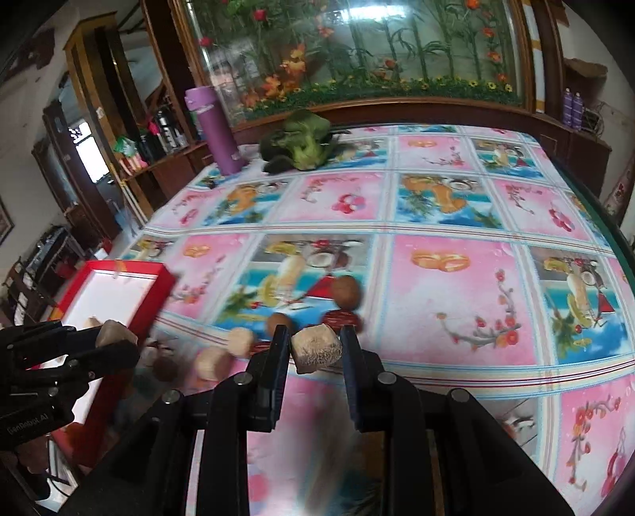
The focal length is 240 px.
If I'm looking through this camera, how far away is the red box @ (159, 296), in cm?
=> 23.6 cm
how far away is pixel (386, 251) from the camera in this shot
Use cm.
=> 21.8 cm
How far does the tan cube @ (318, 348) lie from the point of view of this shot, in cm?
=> 11.0 cm
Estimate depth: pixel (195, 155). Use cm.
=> 125.6 cm
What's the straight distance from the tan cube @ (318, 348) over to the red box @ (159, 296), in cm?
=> 21.8 cm
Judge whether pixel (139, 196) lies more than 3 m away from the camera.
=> no
